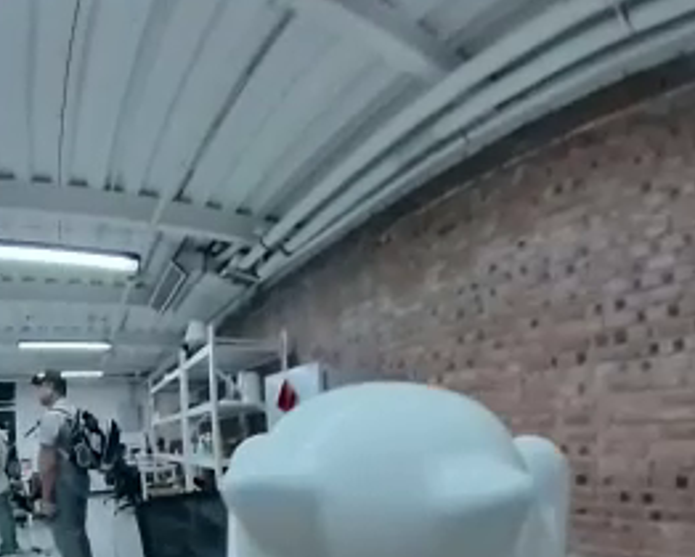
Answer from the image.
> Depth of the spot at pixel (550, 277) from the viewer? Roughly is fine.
152 centimeters
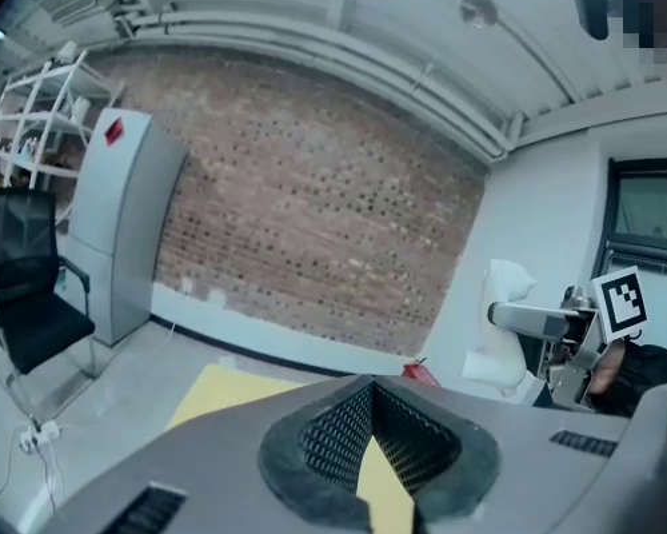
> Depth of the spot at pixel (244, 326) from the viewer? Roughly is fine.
163 centimeters
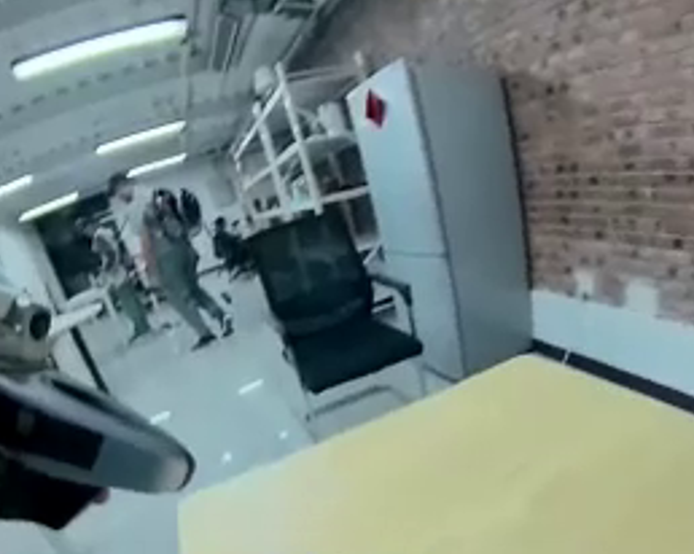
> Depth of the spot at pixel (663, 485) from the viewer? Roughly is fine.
30 centimeters
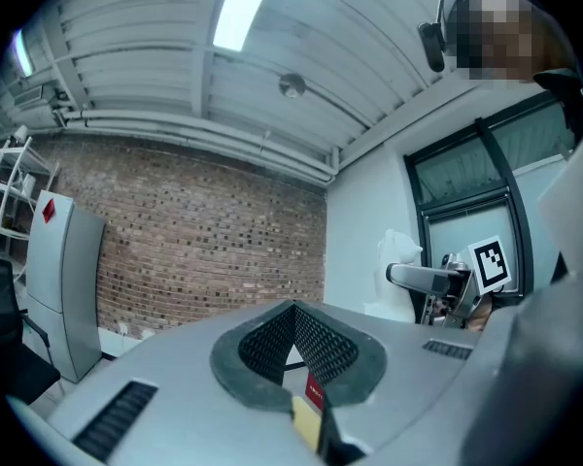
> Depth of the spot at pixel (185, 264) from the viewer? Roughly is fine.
120 centimeters
